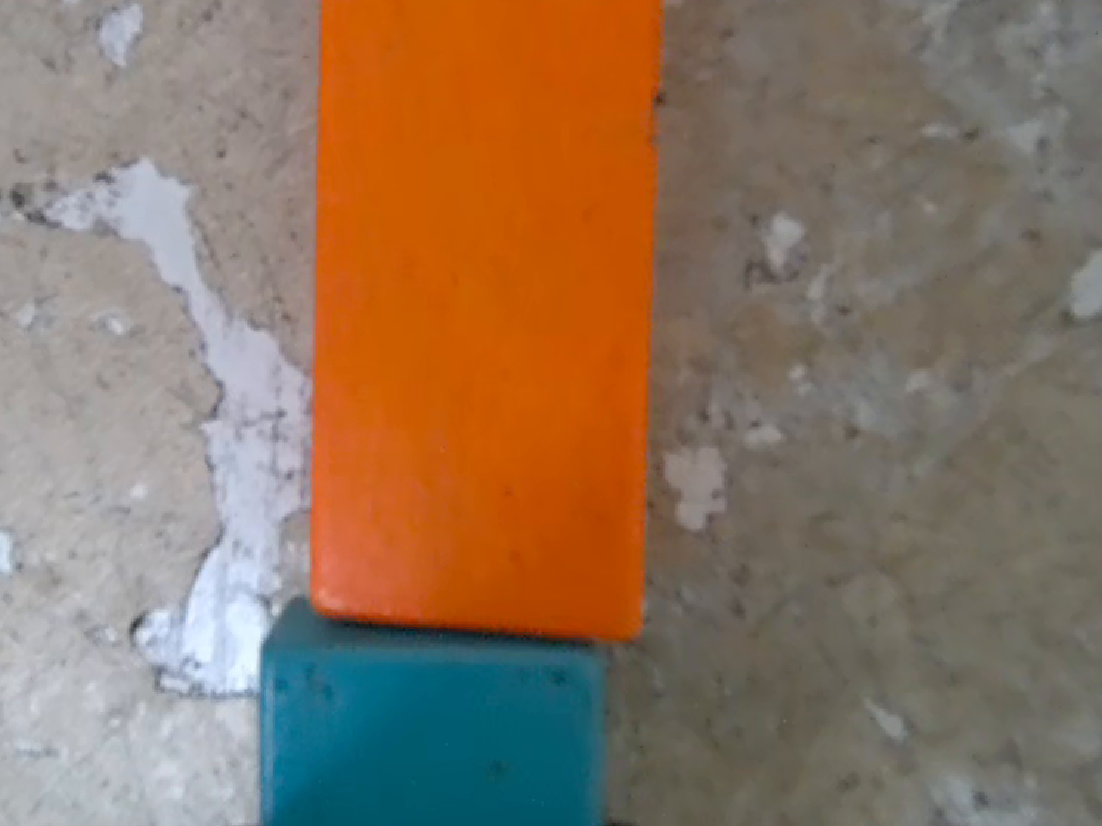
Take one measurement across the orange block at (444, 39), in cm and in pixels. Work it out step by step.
Real size ≈ 2.8 cm
Opposite edges: (322, 35), (660, 47)
Size in pixels = sqrt((660 - 322)^2 + (47 - 35)^2) = 338 px
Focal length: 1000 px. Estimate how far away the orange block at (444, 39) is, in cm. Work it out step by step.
Depth = focal length * real size / size in pixels = 1000 * 2.8 / 338 = 8.3 cm
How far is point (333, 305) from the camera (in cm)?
8.6
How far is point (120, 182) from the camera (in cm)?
10.4
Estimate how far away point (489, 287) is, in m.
0.083
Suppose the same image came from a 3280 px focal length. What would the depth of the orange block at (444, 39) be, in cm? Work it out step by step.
Depth = focal length * real size / size in pixels = 3280 * 2.8 / 338 = 27.2 cm
